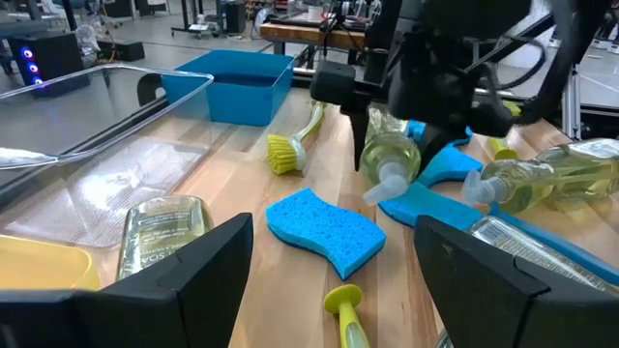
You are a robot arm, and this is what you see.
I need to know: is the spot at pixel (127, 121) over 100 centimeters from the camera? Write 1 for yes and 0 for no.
0
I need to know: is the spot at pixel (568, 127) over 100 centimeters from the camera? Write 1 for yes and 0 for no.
0
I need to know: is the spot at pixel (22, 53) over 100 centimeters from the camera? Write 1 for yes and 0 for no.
1
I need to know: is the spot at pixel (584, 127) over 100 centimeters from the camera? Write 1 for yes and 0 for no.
0
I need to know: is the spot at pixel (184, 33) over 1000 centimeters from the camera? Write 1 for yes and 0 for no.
0
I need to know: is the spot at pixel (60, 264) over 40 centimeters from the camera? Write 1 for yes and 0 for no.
0
